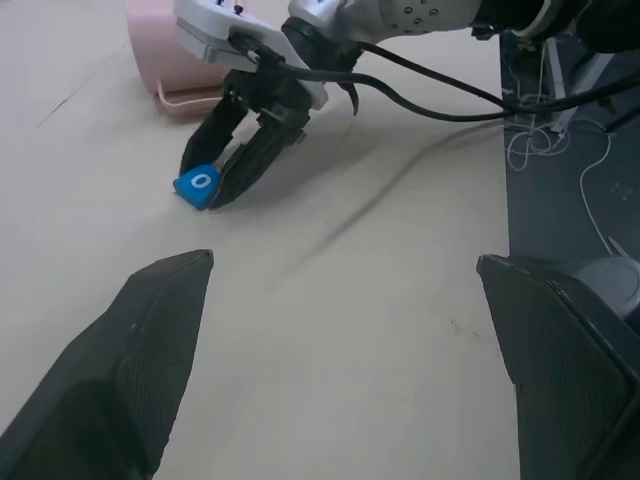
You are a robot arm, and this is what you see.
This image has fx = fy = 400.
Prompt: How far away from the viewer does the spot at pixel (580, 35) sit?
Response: 27.4 centimetres.

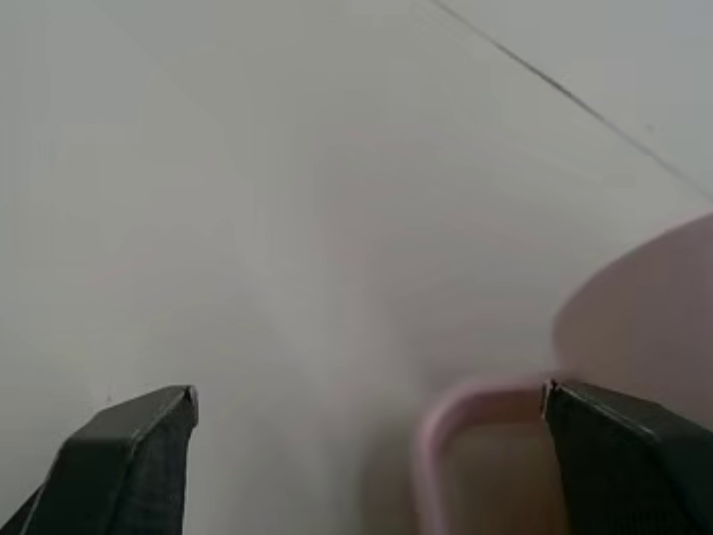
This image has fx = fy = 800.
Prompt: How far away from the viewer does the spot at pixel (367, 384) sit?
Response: 13.7 centimetres.

